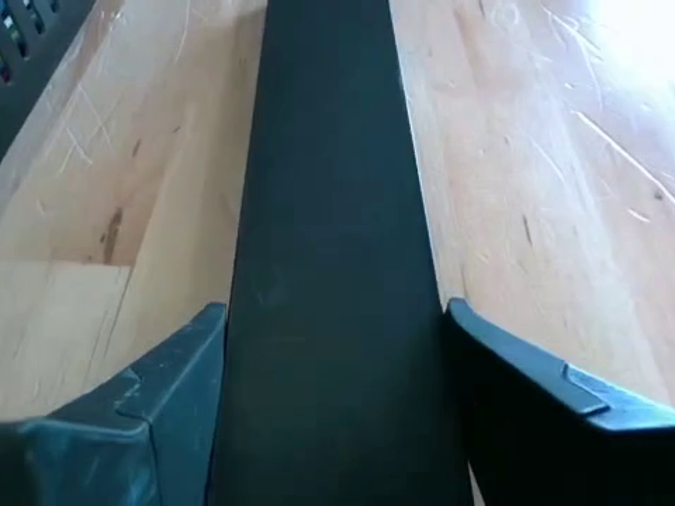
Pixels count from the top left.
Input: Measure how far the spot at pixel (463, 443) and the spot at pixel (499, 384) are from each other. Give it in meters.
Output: ~0.018 meters.
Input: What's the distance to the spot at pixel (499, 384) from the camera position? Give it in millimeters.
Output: ~80 millimeters.
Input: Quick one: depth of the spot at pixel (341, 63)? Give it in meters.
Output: ~0.147 meters.
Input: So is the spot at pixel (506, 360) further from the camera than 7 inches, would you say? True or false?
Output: False.
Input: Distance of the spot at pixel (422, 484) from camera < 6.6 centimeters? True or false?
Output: False.
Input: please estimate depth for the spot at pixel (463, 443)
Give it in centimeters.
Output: ~9.0 centimeters.
